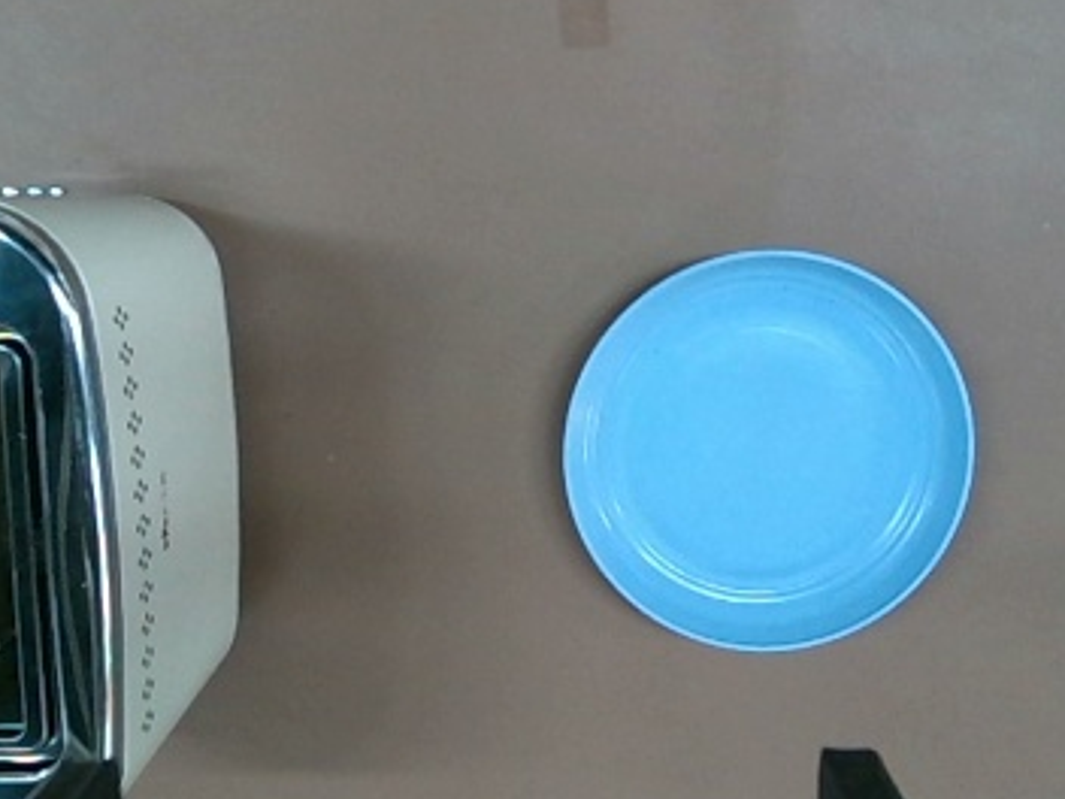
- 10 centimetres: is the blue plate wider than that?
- yes
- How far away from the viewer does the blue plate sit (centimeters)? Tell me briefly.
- Depth: 58.0 centimetres.
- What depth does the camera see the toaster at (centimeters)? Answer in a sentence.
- It's about 39.7 centimetres away.
